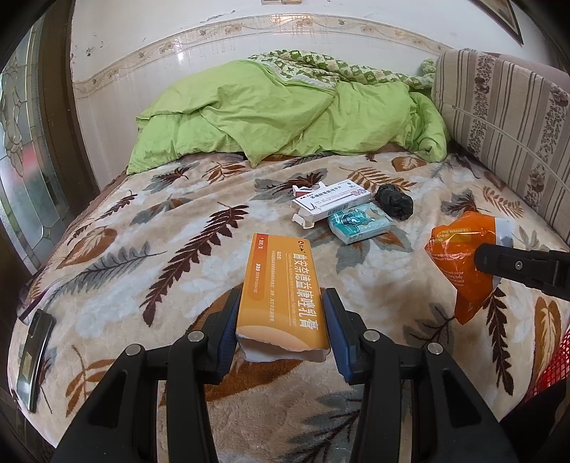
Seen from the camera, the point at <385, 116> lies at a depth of 53.4 cm.
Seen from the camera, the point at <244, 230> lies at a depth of 30.0 cm.
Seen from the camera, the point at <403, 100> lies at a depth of 53.5 cm.
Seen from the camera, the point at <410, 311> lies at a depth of 17.2 cm.
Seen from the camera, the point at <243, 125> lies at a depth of 50.5 cm.
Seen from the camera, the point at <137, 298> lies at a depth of 20.3 cm.
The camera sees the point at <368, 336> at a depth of 7.6 cm.
